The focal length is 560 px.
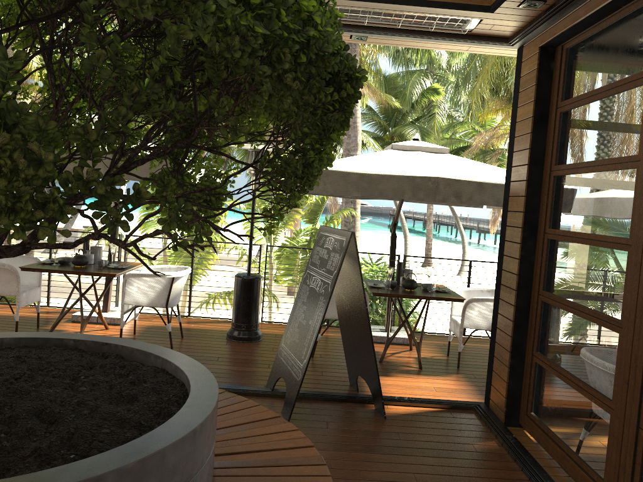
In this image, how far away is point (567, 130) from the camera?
3.84 m

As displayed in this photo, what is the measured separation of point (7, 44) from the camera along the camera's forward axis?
2421mm

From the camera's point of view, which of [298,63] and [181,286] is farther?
[181,286]

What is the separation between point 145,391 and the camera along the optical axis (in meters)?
2.12

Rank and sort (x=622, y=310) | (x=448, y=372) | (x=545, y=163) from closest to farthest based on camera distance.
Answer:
(x=622, y=310) → (x=545, y=163) → (x=448, y=372)

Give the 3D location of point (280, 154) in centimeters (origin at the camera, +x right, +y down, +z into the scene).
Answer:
(-11, -20, 146)

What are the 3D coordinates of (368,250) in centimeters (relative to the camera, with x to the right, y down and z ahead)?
(420, 175, 4932)

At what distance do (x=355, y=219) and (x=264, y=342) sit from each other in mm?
7222

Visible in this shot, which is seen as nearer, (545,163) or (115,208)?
(115,208)

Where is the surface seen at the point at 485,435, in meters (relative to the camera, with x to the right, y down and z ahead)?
(1.18, 1.48, 4.02)

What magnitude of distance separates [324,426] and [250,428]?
1509mm

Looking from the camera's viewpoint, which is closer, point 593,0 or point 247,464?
point 247,464

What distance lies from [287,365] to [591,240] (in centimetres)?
235

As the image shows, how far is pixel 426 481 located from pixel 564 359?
1210 millimetres

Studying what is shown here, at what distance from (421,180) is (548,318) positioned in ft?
4.97

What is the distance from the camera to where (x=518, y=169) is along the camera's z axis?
14.0ft

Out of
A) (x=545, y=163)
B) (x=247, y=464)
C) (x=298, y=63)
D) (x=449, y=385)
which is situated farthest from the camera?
(x=449, y=385)

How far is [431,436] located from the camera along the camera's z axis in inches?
155

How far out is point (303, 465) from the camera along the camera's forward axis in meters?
2.26

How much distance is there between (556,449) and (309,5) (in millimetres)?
3404

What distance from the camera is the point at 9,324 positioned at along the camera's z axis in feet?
19.8

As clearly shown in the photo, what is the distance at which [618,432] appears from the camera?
2935 millimetres

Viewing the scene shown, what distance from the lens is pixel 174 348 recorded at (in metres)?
5.61
